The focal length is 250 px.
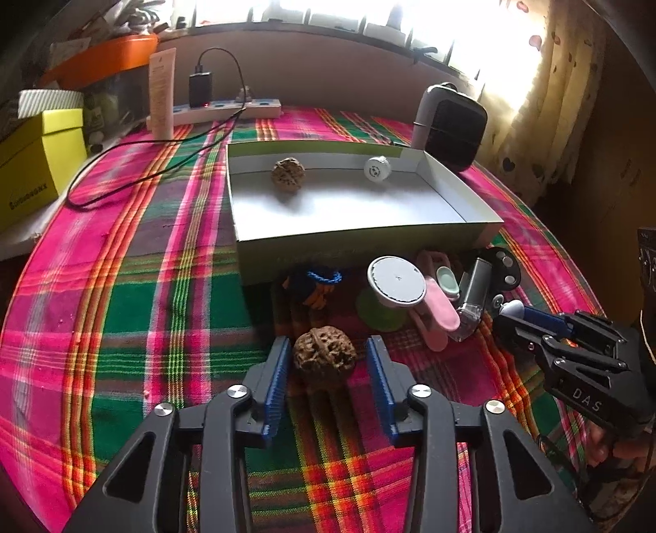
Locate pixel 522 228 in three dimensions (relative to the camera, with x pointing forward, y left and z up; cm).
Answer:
(29.3, -29.5, 7.5)

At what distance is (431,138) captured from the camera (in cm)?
31.1

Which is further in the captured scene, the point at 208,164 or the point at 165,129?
the point at 165,129

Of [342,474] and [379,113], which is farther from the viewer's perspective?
[379,113]

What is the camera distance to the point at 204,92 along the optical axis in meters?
0.321

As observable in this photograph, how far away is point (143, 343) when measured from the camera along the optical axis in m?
0.111

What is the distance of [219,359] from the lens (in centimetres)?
11.7

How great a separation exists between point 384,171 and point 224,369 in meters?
0.235

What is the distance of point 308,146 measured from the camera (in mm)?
234

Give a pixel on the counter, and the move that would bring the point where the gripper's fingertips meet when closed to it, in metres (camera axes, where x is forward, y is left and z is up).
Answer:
[123,286], offset (-0.002, 0.136, 0.029)

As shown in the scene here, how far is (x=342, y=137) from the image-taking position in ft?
1.152

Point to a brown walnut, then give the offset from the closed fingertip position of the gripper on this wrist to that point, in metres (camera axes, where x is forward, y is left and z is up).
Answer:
[324,361], offset (-0.024, 0.001, -0.002)

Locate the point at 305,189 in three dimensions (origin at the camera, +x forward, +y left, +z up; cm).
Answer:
(22.6, 2.1, 8.3)

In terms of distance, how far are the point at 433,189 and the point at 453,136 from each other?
0.120 m

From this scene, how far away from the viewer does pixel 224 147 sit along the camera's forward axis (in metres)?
0.271

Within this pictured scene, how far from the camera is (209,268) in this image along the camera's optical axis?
15.2cm

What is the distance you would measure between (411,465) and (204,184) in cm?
27.1

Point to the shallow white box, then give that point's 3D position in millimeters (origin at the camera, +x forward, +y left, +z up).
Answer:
(361,241), at (151, -20, 22)

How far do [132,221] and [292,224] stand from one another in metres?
0.145

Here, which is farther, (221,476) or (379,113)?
(379,113)
